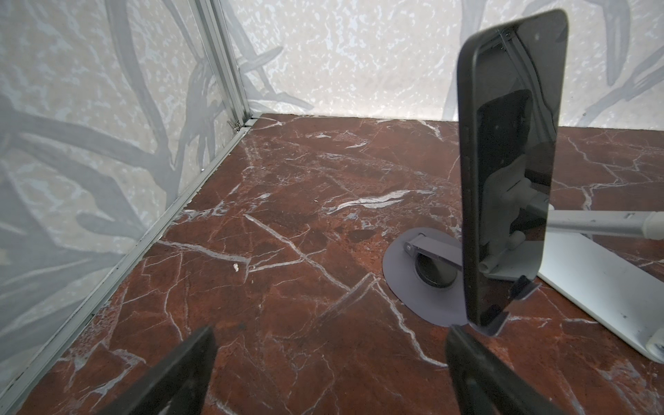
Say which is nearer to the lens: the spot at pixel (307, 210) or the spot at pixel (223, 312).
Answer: spot at pixel (223, 312)
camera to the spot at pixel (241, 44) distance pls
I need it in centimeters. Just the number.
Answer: 39.9
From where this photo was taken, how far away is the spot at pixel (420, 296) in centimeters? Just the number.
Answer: 18.5
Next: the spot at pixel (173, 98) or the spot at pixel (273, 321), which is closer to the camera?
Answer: spot at pixel (273, 321)
